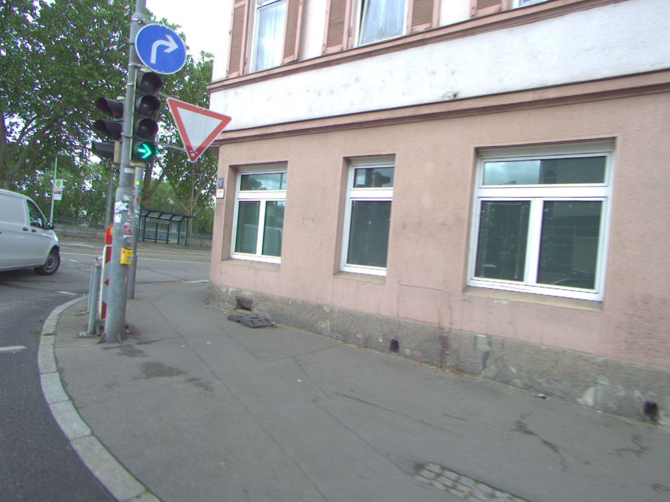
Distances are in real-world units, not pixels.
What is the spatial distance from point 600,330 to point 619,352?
283 millimetres

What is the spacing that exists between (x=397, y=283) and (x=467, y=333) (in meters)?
1.22

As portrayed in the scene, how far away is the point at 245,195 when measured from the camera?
333 inches

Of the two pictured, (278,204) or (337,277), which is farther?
(278,204)

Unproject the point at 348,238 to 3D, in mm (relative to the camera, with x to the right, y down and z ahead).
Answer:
(222, -205, 6868)

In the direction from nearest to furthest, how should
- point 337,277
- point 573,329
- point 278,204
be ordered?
point 573,329 < point 337,277 < point 278,204

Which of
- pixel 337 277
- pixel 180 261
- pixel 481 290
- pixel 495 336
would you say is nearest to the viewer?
pixel 495 336

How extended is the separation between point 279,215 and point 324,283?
168cm

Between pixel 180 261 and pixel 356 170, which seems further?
pixel 180 261

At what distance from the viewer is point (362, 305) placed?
6.36m

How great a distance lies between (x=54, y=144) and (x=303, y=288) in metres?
34.3

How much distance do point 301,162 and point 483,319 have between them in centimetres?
398

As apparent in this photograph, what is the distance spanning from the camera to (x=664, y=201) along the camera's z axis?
13.6 ft

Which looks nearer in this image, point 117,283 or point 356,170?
point 117,283

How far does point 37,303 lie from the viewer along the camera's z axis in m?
7.88

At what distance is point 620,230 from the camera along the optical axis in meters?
4.38

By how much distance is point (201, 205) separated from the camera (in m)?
47.1

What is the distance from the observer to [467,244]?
17.9 ft

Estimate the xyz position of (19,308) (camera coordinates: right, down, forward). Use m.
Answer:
(-5.30, 0.93, 7.26)

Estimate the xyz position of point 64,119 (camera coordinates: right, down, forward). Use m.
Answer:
(-18.08, -8.48, 29.15)

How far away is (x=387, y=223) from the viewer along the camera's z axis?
20.8 ft

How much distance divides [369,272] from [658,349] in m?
3.81

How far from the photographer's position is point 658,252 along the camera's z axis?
4151 millimetres
